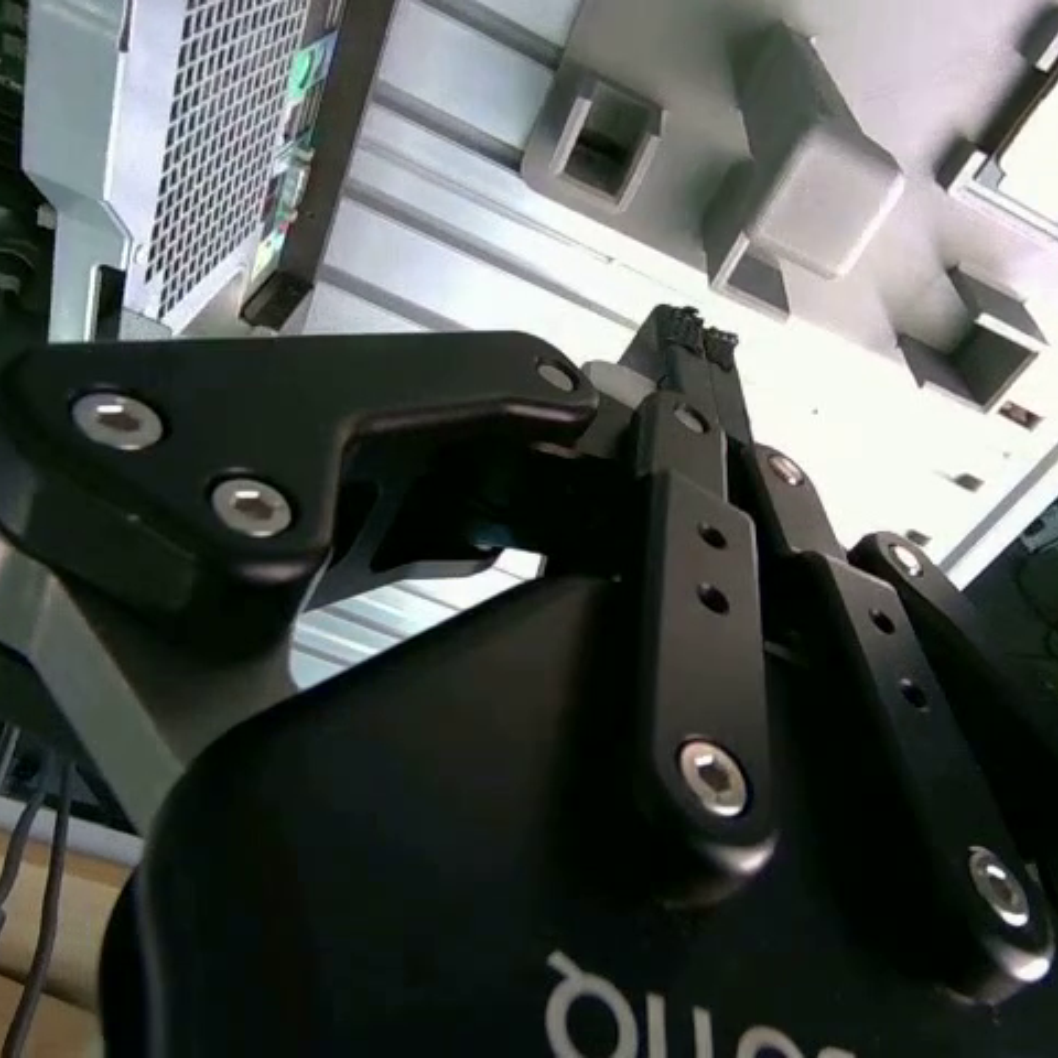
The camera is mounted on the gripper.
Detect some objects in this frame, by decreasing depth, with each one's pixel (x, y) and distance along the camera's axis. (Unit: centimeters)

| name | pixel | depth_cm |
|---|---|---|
| gray plastic block | [1001, 340] | 34.6 |
| gray plastic block | [605, 148] | 31.3 |
| perforated metal panel | [230, 82] | 22.1 |
| gray plastic block | [816, 188] | 19.5 |

